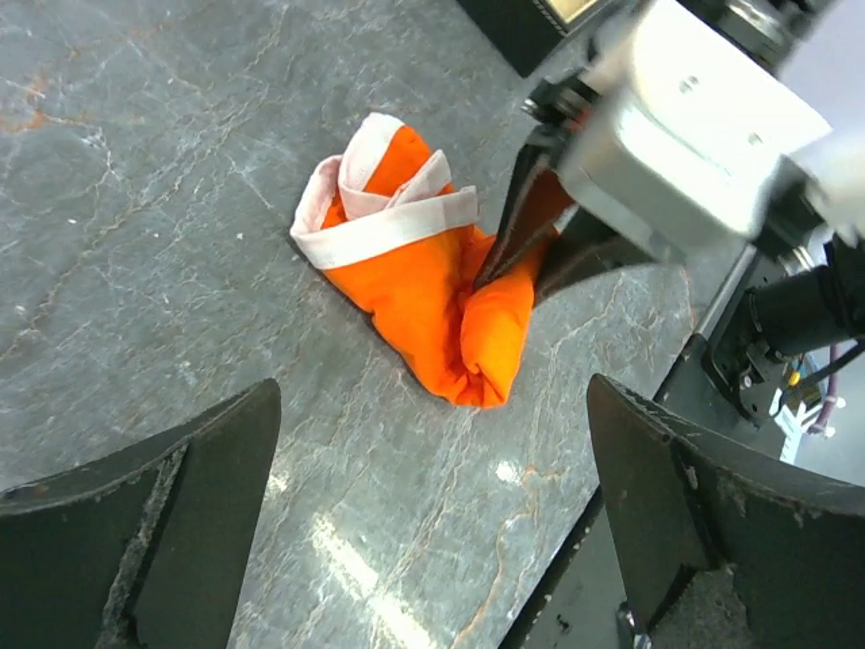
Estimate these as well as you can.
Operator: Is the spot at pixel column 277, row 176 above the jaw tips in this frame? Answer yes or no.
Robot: yes
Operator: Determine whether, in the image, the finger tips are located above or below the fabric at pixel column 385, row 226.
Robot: below
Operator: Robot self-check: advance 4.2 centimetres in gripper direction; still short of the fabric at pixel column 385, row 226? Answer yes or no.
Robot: yes
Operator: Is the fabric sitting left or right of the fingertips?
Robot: left
